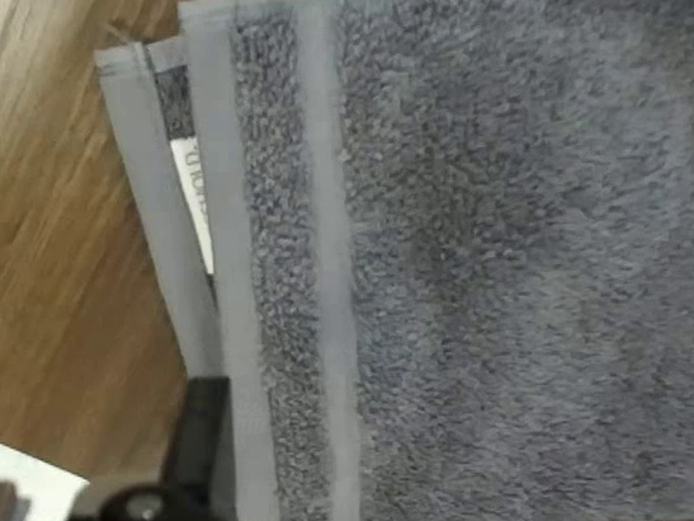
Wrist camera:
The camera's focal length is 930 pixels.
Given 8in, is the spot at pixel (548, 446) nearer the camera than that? No.
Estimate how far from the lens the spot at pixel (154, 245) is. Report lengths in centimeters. 27.1cm.
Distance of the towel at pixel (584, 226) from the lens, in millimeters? 253mm.
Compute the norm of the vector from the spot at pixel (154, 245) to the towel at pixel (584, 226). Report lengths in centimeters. 12.1cm.
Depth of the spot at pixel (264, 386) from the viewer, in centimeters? 27.2cm.
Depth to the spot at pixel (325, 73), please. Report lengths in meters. 0.241m.
